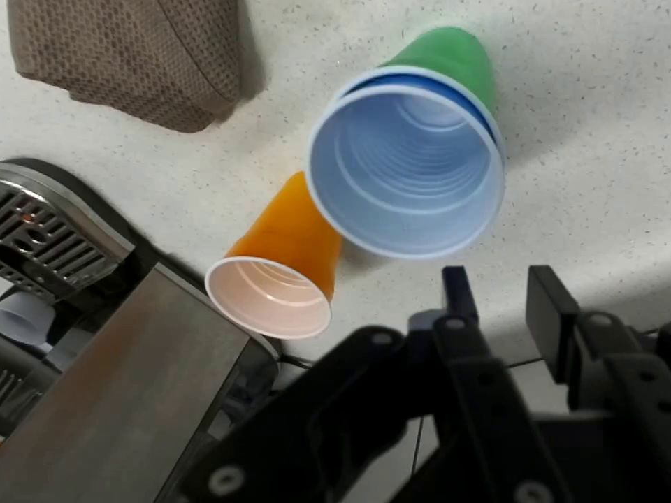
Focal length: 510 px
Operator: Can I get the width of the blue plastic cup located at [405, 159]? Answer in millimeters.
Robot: I'd say 97mm.
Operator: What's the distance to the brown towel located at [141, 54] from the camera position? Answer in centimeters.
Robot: Somewhere near 32.3cm.
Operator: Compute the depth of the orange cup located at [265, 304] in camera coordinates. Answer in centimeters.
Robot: The depth is 38.0cm.
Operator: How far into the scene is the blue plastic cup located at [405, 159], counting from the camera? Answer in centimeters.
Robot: Estimated at 30.1cm.
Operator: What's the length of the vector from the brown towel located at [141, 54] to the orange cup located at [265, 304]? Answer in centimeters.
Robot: 18.4cm
